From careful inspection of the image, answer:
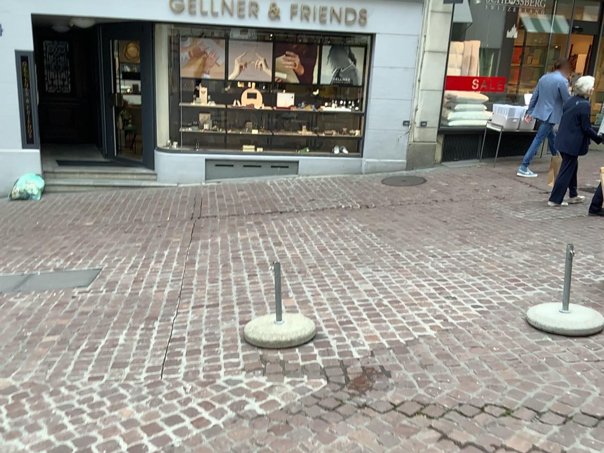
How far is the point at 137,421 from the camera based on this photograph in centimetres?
285

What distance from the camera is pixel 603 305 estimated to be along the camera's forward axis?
416 cm

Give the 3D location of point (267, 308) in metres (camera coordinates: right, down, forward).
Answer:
(-0.25, 0.58, 4.27)

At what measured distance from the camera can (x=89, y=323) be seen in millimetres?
4202

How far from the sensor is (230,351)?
3.61 metres

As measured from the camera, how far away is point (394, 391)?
3064 mm

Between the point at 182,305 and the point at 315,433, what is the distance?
6.56 feet

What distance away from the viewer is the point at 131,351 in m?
3.67

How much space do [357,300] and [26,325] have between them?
2.34 meters

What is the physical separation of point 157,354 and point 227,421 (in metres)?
0.96

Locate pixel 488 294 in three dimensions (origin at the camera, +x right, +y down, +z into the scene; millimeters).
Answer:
(1358, 499, 4420)

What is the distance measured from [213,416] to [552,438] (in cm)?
153

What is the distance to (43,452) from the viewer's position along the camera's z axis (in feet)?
8.56

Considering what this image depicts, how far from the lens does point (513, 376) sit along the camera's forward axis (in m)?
3.17

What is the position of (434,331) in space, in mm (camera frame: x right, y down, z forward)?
(829, 660, 3793)

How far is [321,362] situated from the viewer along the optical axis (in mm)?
3414
